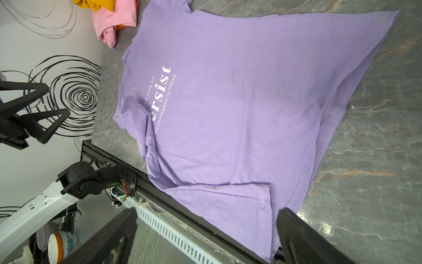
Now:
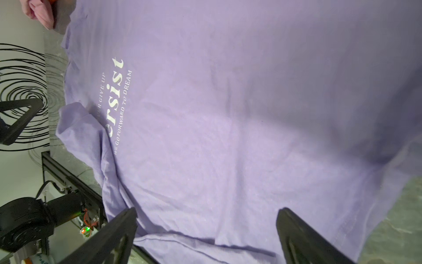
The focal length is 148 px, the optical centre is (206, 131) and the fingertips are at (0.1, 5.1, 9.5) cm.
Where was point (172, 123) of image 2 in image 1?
[203, 106]
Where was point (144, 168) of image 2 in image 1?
[178, 140]
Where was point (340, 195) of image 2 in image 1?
[306, 137]
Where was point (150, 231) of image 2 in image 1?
[180, 184]
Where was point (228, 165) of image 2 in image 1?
[241, 129]
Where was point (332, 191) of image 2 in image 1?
[301, 135]
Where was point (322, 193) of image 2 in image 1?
[297, 137]
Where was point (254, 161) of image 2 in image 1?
[257, 124]
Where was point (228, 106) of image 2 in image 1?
[242, 92]
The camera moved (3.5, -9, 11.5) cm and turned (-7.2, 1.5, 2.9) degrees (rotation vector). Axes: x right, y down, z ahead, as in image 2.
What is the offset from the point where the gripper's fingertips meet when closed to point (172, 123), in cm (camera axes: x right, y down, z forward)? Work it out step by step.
Same point in image 1: (203, 106)
Lens distortion: small
Corrected for the turn = (203, 106) rotated by (7.2, -1.5, -2.9) degrees = (197, 87)
Disparity in y = 87 − 123 = -36 px
Pixels from centre = 87 − 131 = -44 px
Depth = (focal length × move down − pixels from centre × move ahead) ÷ disparity = (148 × (-9) − (-44) × 11.5) ÷ (-36) = (-1332 − (-506)) ÷ (-36) = -826 ÷ (-36) = 22.9 cm
Right of the camera = (x − centre x) × depth ÷ focal length = (172 − 206) × 22.9 ÷ 148 = -5.3 cm
Down from the camera = (y − centre y) × depth ÷ focal length = (123 − 131) × 22.9 ÷ 148 = -1.2 cm
From the fingertips = (right, down, depth) − fingertips = (-5.3, -1.2, 22.9) − (0.1, 5.1, 9.5) = (-5.4, -6.3, 13.4) cm
If I closed now, would that point be between the fingertips? no
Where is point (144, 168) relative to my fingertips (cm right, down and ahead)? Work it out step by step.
Same point in image 1: (178, 140)
Lens distortion: small
Corrected for the turn = (178, 140) rotated by (7.2, -1.5, -2.9) degrees = (174, 123)
Disparity in y = 123 − 168 = -45 px
Pixels from centre = 123 − 131 = -8 px
Depth = (focal length × move down − pixels from centre × move ahead) ÷ disparity = (148 × (-9) − (-8) × 11.5) ÷ (-45) = (-1332 − (-92)) ÷ (-45) = -1240 ÷ (-45) = 27.6 cm
Right of the camera ≈ -11.7 cm
Down from the camera ≈ 6.4 cm
From the fingertips = (right, down, depth) − fingertips = (-11.7, 6.4, 27.6) − (0.1, 5.1, 9.5) = (-11.8, 1.3, 18.1) cm
If I closed now, would that point be between the fingertips? no
